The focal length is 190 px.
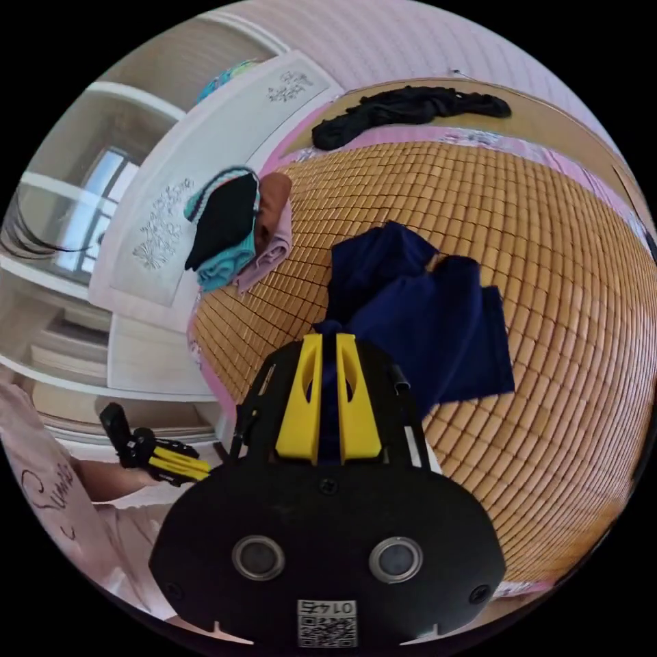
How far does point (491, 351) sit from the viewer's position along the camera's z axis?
0.386ft

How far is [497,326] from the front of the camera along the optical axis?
0.12 meters

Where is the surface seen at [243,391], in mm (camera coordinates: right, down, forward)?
(-137, 92, 294)

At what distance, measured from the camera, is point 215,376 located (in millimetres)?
334

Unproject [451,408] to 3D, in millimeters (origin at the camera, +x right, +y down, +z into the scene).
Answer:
(100, 58, 127)

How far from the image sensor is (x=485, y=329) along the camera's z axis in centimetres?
12.2

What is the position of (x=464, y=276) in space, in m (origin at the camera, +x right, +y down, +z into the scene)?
(0.116, -0.050, 0.132)

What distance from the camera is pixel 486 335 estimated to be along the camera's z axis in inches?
4.76

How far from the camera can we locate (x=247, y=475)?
0.05 meters

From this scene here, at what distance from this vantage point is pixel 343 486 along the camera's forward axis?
4.4 cm

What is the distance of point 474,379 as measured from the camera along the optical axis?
4.78 inches

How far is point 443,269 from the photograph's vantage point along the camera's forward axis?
14.8cm

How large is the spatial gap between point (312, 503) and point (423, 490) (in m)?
0.03
